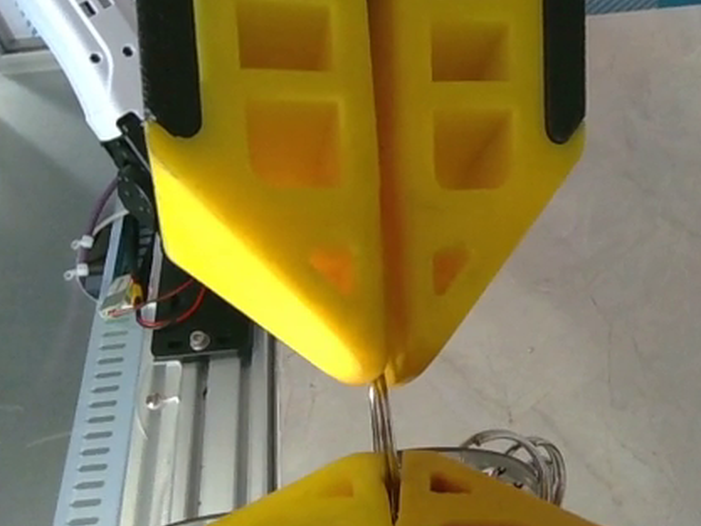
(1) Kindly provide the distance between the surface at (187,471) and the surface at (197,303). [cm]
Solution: 11.8 cm.
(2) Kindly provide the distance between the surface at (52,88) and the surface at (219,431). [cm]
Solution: 42.2 cm.
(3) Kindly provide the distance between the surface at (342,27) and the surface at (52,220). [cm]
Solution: 54.4 cm.
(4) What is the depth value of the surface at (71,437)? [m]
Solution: 0.444 m.
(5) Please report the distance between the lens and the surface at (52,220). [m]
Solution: 0.561 m.
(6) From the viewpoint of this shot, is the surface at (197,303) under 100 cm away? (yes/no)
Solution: Yes.
